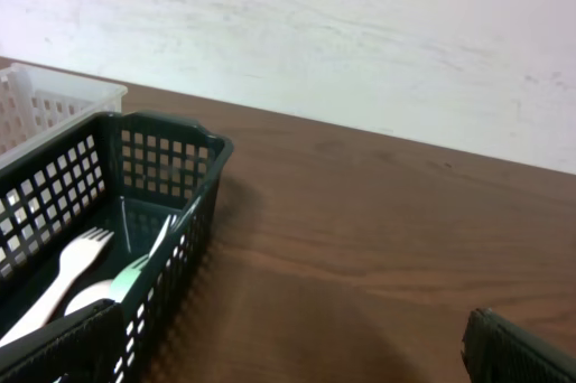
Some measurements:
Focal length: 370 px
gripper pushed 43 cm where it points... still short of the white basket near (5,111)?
no
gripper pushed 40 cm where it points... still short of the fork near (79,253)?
no
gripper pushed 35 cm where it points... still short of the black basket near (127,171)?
no
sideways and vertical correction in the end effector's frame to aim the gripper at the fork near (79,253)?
6.5 in left, 3.3 in down
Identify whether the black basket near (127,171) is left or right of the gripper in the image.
left
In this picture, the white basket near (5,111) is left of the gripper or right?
left
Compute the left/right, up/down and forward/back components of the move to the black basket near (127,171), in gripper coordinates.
6.1 in left, 1.8 in down, 9.7 in forward
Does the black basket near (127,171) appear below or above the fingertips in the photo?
above
